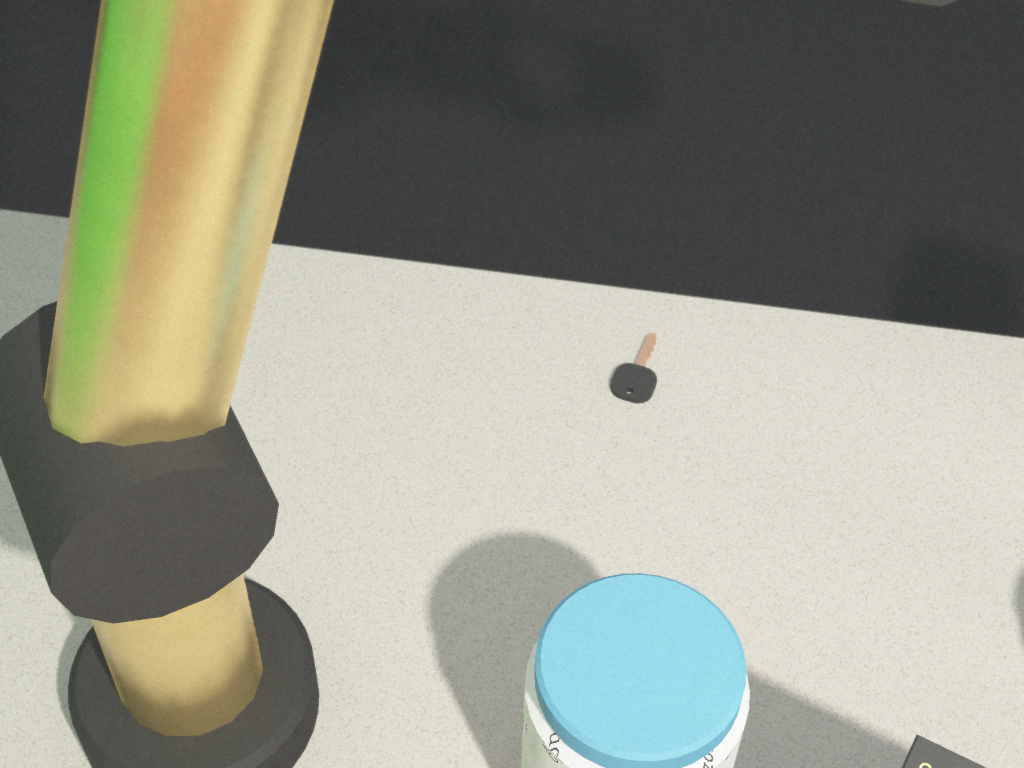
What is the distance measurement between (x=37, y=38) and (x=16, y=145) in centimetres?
20.7

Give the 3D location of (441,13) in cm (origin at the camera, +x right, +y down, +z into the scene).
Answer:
(-9.5, -50.2, 217.0)

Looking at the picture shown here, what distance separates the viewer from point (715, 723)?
581 millimetres

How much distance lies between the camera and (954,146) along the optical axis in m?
2.02

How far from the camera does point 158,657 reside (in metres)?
0.63

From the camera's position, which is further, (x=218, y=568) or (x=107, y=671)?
(x=107, y=671)

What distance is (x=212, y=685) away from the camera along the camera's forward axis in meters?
0.65

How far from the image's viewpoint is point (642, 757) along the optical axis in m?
0.57

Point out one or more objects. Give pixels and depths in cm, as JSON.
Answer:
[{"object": "jar", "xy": [635, 680], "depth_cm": 59.1}]

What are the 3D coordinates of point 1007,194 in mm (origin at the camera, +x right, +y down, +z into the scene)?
(608, -233, 1967)

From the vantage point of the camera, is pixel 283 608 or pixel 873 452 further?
pixel 873 452

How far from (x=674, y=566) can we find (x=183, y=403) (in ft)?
1.07

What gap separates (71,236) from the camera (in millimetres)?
494

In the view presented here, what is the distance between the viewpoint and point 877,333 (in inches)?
34.29

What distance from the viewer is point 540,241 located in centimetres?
190.5

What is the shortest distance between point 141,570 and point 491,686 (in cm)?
23.0

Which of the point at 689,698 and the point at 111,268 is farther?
the point at 689,698

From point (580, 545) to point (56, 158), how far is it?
54.61 inches
